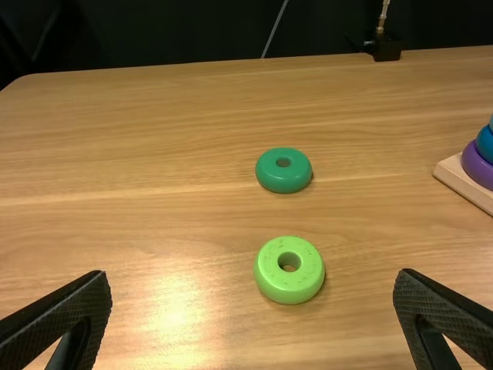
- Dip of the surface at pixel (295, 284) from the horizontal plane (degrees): 4
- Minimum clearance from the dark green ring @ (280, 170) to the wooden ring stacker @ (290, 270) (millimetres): 67
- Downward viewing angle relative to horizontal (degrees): 42
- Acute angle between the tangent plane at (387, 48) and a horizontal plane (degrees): 82
